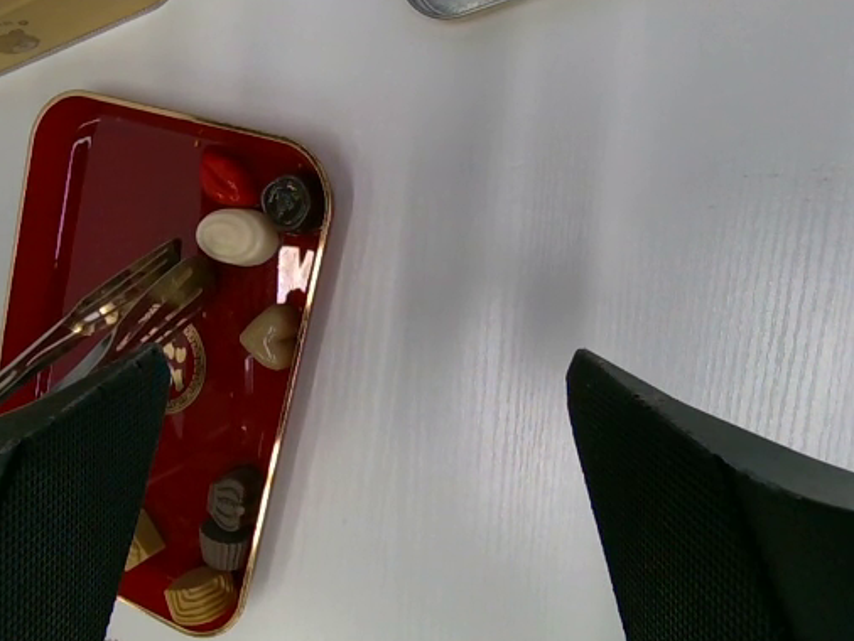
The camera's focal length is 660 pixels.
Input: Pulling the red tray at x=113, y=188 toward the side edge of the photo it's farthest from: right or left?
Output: right
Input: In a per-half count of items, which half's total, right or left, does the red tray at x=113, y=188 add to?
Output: left
